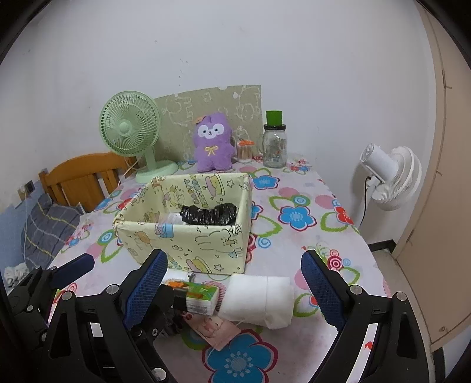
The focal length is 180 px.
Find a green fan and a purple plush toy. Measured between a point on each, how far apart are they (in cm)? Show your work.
Green fan: at (129, 117), depth: about 41.6 cm
Purple plush toy: at (215, 150), depth: about 56.3 cm
Gap in the image plane: about 24.9 cm
Depth gap = 56.3 - 41.6 = 14.7 cm
Distance = sqrt(gap in the image plane^2 + depth gap^2) = sqrt(24.9^2 + 14.7^2) = 28.9 cm
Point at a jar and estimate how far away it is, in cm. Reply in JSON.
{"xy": [273, 140], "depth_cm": 52.9}
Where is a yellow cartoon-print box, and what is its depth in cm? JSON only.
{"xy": [136, 230], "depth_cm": 21.8}
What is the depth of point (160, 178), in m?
0.344
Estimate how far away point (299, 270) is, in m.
0.248
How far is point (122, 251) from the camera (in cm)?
30.5
